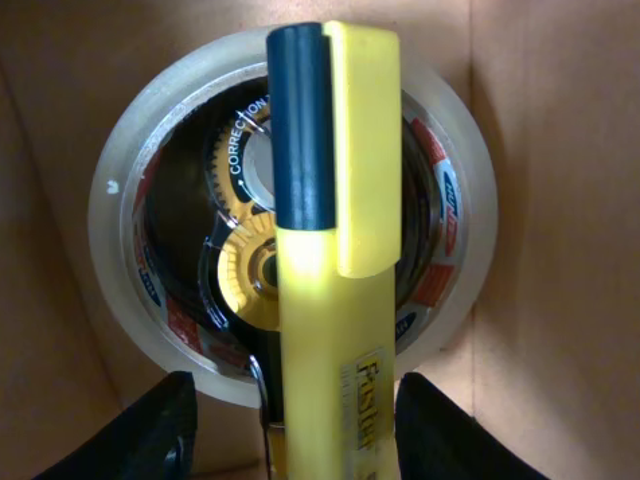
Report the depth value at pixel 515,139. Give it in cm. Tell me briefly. Looks like 11.9 cm.
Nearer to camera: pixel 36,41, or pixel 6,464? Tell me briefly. pixel 6,464
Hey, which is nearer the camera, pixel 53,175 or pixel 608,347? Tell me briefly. Pixel 608,347 is closer.
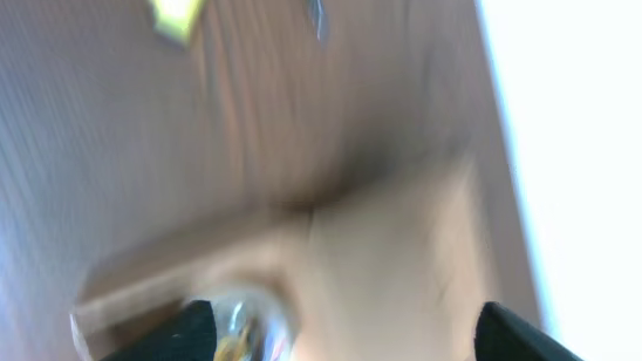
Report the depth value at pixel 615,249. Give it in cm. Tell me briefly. Looks like 42.8 cm.
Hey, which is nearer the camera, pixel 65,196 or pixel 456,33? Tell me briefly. Pixel 65,196 is closer.
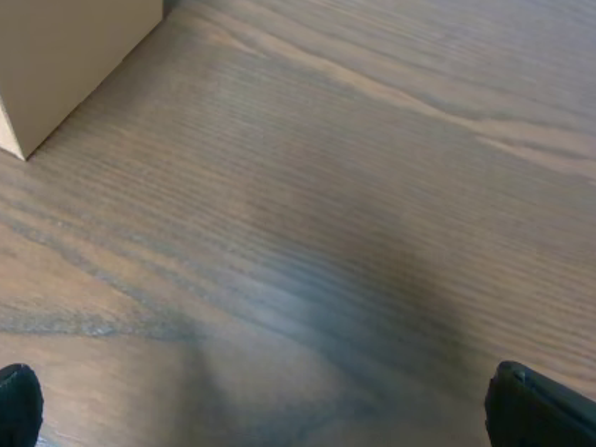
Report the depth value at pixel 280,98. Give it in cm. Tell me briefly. Looks like 27.8 cm.
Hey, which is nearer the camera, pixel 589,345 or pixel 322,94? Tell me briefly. Pixel 589,345 is closer.
